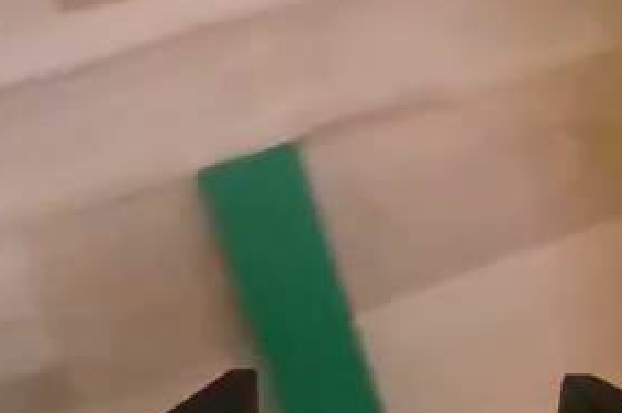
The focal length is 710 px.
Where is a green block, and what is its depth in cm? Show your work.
Position in the image: (256, 187)
Edge pixels: (246, 314), (340, 282)
Apparent span = √((340 − 246)² + (314 − 282)²) = 99 px
Physical span ≈ 2.6 cm
Distance from the camera = focal length × physical span ÷ apparent span = 710 × 2.6 ÷ 99 = 18.6 cm
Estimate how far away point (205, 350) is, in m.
0.18
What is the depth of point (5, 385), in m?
0.17
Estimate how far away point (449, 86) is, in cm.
20.0
